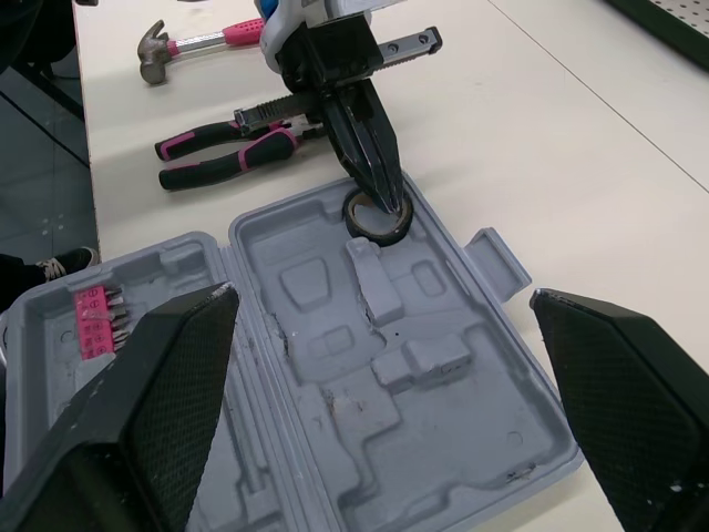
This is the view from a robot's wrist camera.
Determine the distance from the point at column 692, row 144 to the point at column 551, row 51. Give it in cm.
14.3
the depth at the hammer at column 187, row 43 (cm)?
39.5
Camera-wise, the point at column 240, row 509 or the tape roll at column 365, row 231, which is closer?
point at column 240, row 509
